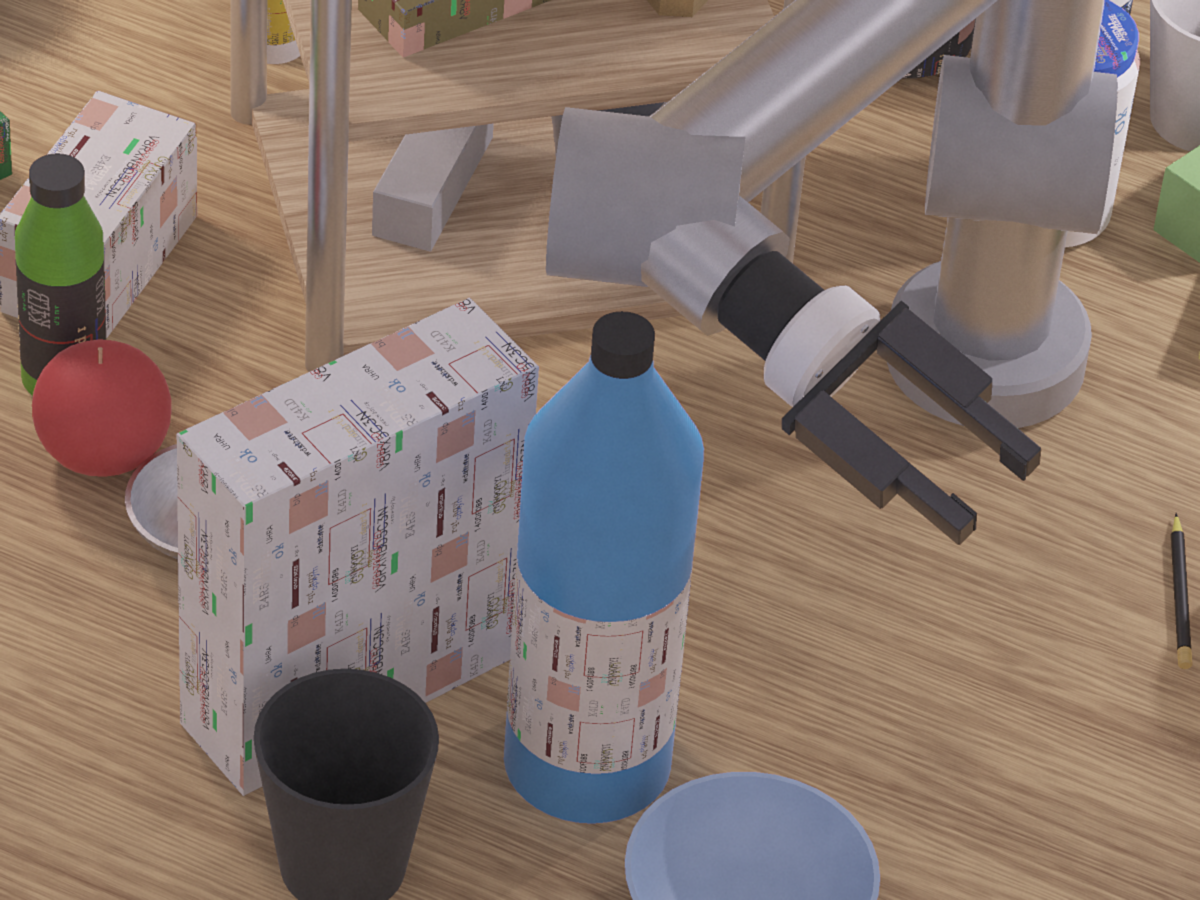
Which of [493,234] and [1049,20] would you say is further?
[493,234]

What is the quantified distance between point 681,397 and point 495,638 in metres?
0.236

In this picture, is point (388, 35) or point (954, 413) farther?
point (388, 35)

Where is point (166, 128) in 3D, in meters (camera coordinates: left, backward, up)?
(0.248, -2.612, 0.184)

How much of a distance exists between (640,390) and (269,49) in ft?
2.139

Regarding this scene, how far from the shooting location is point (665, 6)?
253.7cm

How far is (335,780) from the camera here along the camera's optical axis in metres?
2.338

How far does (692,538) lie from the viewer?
225.4 cm

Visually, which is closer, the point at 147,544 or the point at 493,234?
the point at 147,544

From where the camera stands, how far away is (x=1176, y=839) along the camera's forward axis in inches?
93.69

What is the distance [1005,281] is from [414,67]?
0.347 metres

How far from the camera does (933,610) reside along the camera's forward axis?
2483 mm

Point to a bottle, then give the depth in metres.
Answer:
(57, 266), 2.479 metres

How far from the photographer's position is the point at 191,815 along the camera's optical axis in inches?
92.64

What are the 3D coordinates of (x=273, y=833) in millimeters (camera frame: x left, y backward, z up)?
(164, -2296, -193)

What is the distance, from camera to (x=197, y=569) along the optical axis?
2290 millimetres

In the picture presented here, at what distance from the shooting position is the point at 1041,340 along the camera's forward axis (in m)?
2.580

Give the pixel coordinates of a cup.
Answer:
[345, 763]

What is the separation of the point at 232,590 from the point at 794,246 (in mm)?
490
